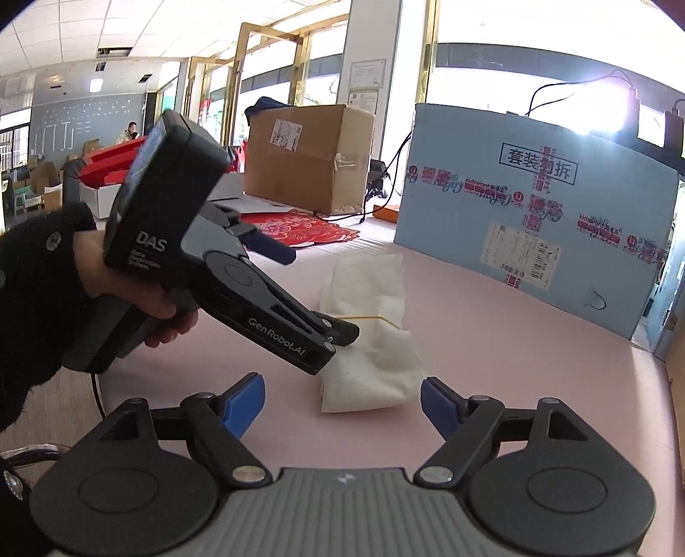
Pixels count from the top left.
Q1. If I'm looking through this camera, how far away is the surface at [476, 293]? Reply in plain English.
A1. It's 42.3 cm away.

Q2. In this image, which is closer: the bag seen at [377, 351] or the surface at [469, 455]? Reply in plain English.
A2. That would be the surface at [469, 455].

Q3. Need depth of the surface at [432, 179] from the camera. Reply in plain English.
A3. The camera is 51.5 cm from the surface at [432, 179].

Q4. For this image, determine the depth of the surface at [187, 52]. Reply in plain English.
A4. I'd say 320.4 cm.

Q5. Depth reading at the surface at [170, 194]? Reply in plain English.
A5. Close to 11.7 cm.

